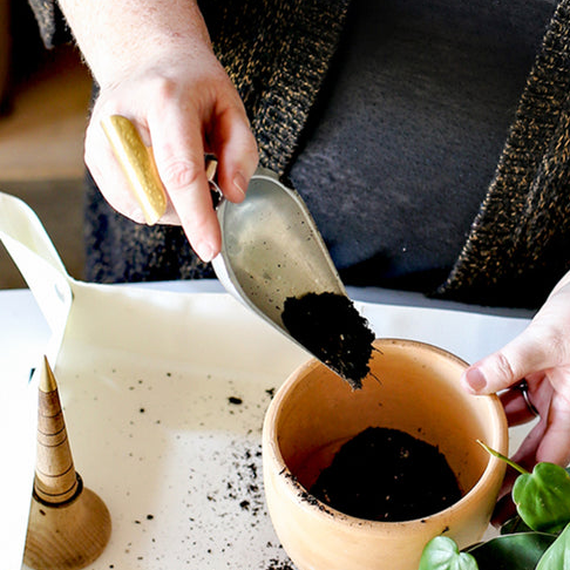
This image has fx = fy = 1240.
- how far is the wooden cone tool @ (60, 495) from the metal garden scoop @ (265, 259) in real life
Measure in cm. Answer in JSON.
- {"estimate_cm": 16.0}
